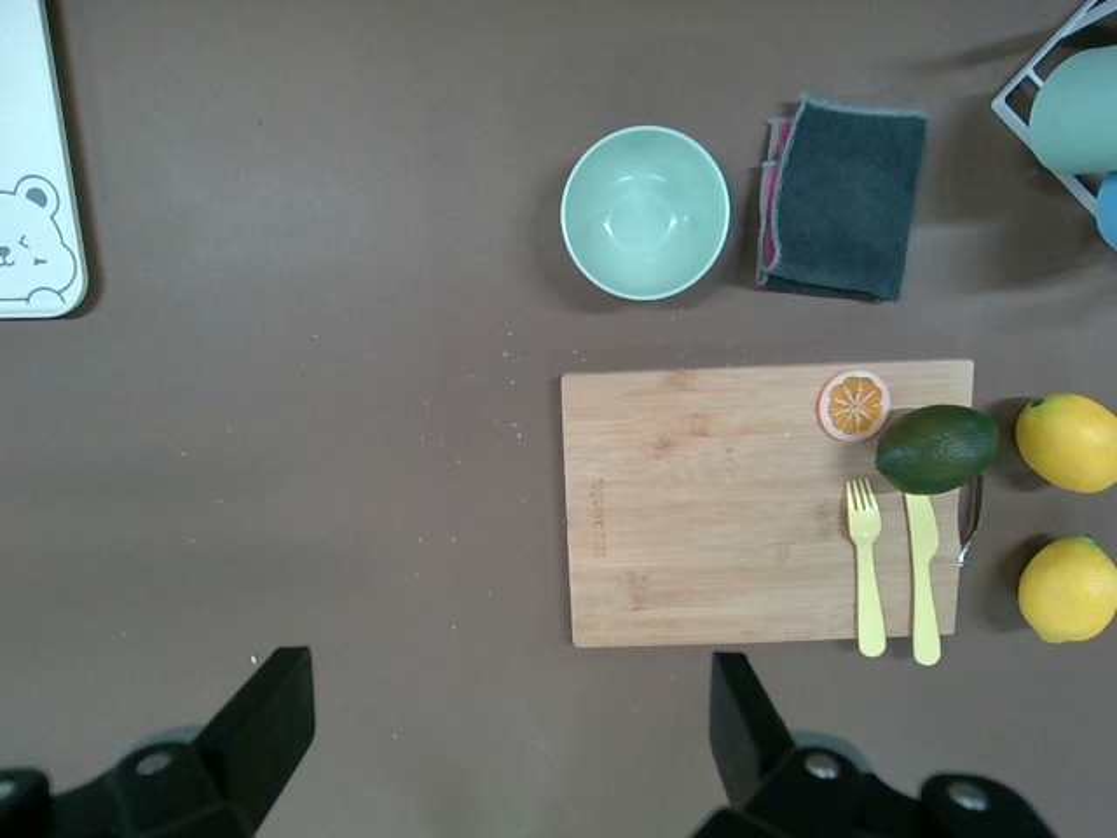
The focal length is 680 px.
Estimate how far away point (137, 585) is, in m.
0.60
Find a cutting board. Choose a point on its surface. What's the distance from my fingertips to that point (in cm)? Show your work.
Where the fingertips would meet: pixel (518, 667), depth ~ 16.4 cm
Cutting board: pixel (707, 479), depth ~ 55.5 cm
Forward = object depth - fingertip depth = 55.5 - 16.4 = 39.1 cm
Right of the fingertips ~ 13.0 cm
Down from the fingertips ~ -1.3 cm
Distance = sqrt(forward**2 + right**2 + down**2) = sqrt(39.1**2 + 13.0**2 + (-1.3)**2) = 41.2 cm
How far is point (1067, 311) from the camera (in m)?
0.54
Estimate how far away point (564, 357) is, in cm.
55.5
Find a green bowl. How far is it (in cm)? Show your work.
Position in the image: (646, 196)
Edge pixels: (644, 126), (644, 299)
Span in pixels = 299 - 126 = 173 px
True span ~ 12.0 cm
Depth = focal length * true span / span in pixels = 680 * 12.0 / 173 = 47.2 cm
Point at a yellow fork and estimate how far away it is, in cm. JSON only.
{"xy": [863, 507], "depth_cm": 54.8}
